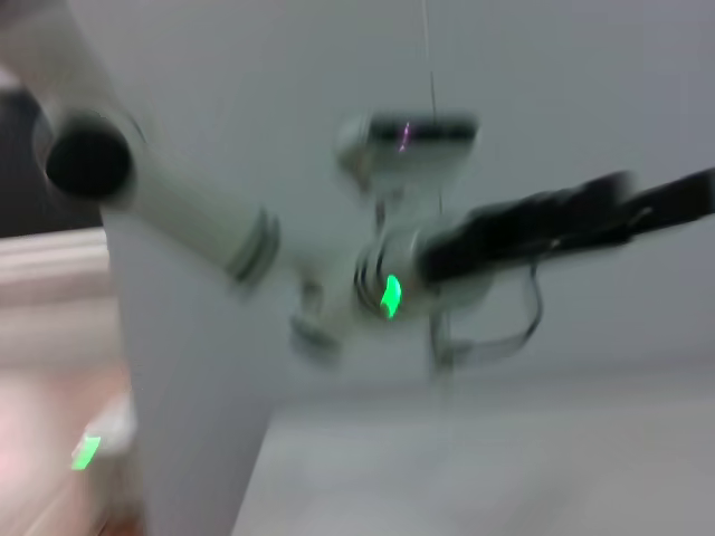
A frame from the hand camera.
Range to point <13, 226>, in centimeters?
approx. 524 centimeters
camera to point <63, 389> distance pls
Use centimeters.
approx. 344 centimeters
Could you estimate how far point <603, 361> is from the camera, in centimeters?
approx. 81 centimeters
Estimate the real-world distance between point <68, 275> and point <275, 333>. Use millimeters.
approx. 5283 millimeters
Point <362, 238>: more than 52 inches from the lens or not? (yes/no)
no
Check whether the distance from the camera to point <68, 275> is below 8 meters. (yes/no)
yes
